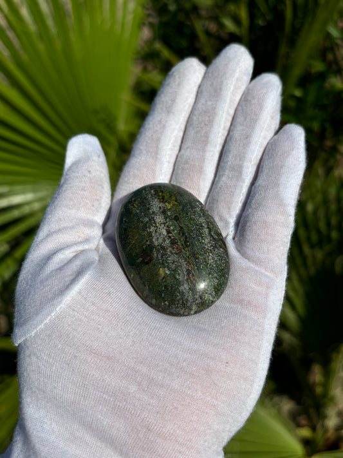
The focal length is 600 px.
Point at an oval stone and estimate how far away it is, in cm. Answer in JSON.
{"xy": [171, 250], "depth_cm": 25.2}
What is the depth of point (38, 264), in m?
0.265
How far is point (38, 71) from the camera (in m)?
0.319
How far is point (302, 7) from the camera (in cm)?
30.8
